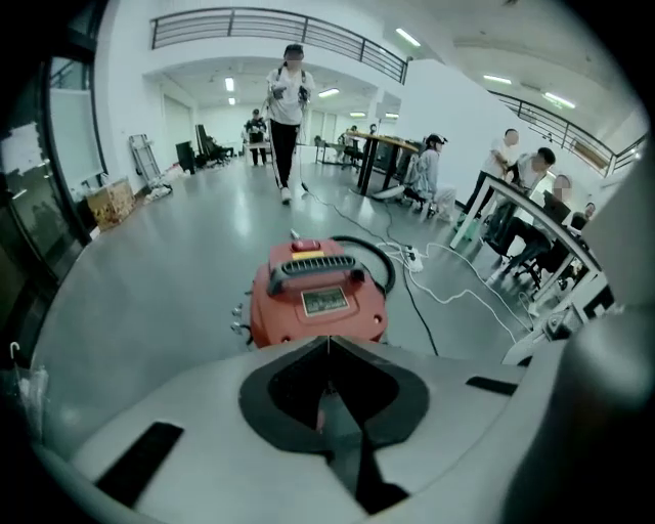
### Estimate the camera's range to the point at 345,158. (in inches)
148.0 inches

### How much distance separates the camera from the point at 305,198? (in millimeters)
1683 millimeters

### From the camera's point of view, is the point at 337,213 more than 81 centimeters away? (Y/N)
Y

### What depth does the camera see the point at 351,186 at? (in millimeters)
2270 millimeters

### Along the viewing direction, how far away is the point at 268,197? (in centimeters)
160.5 centimeters

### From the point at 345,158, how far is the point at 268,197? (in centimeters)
321.4 centimeters

